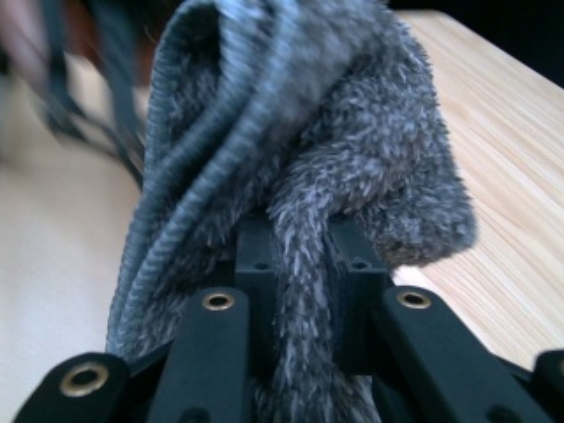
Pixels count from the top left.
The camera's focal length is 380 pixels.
Camera-to-spot at pixel (226, 215) range?
1) 8.6 cm 2) 17.4 cm
1
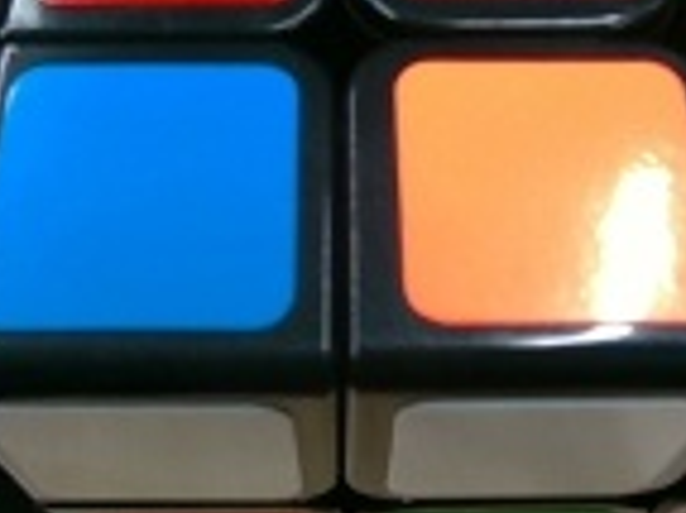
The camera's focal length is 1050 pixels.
Camera-to-cube at (530, 103) range?
1) 3.9 cm 2) 6.7 cm
2
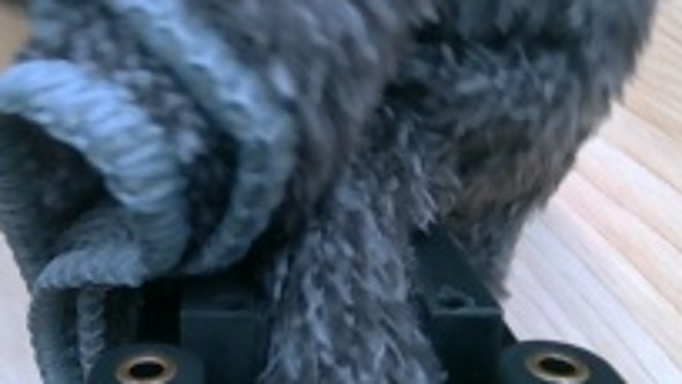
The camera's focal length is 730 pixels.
Camera-to-rolled cloth at (325, 81) range?
1) 7.8 cm 2) 10.9 cm
1
